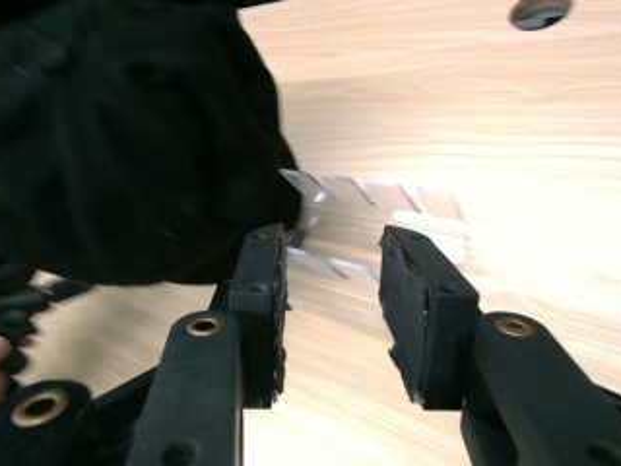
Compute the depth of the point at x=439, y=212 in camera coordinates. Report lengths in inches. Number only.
13.0
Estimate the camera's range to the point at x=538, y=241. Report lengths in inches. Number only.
11.9
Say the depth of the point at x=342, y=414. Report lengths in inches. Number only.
12.3
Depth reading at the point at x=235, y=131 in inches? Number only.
10.4
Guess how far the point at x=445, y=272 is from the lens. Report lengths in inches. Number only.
3.2
